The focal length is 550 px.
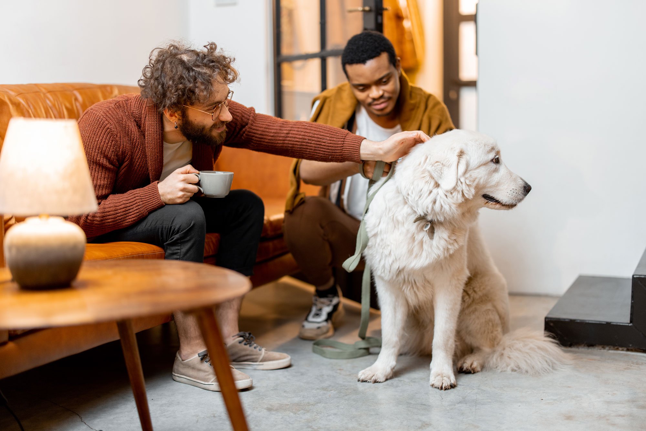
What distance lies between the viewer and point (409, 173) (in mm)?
1694

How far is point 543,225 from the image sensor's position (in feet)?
9.88

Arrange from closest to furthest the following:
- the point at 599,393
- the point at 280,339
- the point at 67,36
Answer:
1. the point at 599,393
2. the point at 280,339
3. the point at 67,36

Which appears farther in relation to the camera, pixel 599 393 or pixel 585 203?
pixel 585 203

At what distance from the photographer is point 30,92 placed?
2121 mm

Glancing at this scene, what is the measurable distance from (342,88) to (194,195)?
2.87 ft

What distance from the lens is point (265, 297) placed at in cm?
327

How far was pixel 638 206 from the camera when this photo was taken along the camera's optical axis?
2.81 metres

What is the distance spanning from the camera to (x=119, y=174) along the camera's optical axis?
1.83 m

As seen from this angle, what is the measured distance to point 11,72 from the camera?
2562 millimetres

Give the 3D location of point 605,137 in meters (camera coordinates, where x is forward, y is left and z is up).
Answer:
(2.84, -1.47, 0.40)

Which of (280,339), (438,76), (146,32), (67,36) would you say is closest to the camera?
(280,339)

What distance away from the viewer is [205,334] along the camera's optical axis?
40.8 inches

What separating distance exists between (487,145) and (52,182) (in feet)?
4.04

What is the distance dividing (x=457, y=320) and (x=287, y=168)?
158cm

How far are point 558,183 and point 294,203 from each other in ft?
4.86

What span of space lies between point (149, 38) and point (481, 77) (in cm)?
208

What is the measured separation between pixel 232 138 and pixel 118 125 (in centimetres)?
45

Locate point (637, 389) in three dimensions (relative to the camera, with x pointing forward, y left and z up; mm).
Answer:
(1778, -1024, -566)

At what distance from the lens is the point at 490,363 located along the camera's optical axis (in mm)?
1982

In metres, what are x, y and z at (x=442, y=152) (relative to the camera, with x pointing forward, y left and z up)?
(1.64, -0.36, 0.19)

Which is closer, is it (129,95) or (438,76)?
(129,95)

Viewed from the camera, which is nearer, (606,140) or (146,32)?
(606,140)
